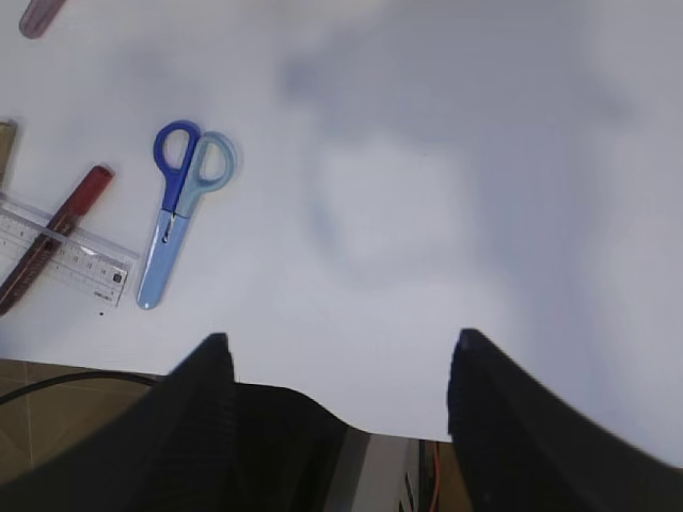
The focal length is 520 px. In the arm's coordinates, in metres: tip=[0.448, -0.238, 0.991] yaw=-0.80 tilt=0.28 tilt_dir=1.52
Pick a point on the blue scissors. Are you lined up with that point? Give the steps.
Blue scissors: pixel (176, 208)
Going straight down, the gripper lands at: (395, 206)
Error right in the image ≈ -0.134 m
Error up in the image ≈ -0.003 m
Image right, in the arm's axes = (cos(yaw), sin(yaw)) = (cos(-0.80), sin(-0.80)) = (0.697, -0.717)
Image up, in the arm's axes = (-sin(yaw), cos(yaw)) = (0.717, 0.697)
Move = error right × image right + error up × image up = -0.134 × (0.697, -0.717) + (-0.003) × (0.717, 0.697) = (-0.096, 0.094) m
Goal = tip + move = (0.448, -0.238) + (-0.096, 0.094) = (0.352, -0.144) m
Length of the move = √((-0.096)² + 0.094²) = 0.134 m
Lined up (within 0.02 m)? 0.134 ≥ 0.02, so no
